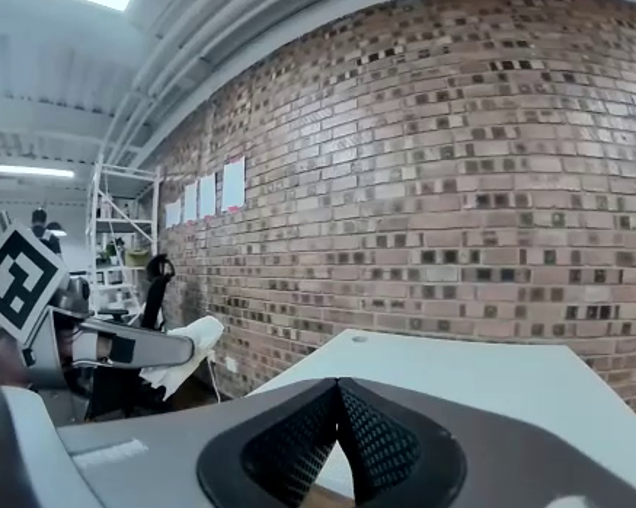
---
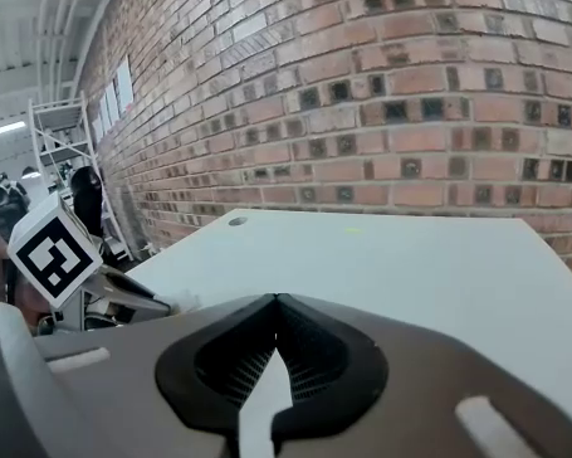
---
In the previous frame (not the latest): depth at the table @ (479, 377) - 38.5 cm.
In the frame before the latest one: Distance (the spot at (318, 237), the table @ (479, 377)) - 75.5 cm.
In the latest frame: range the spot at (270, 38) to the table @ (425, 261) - 58.1 cm.
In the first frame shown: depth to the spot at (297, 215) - 100.1 cm.
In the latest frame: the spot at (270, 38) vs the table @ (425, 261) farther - The spot at (270, 38).
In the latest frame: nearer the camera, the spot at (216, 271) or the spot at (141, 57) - The spot at (216, 271).
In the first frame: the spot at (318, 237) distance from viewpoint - 93.7 cm.
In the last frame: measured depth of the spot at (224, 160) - 57.9 cm.
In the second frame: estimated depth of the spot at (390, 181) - 38.6 cm.
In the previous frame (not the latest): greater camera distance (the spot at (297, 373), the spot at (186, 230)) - The spot at (186, 230).
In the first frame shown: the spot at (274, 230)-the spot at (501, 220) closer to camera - The spot at (501, 220).
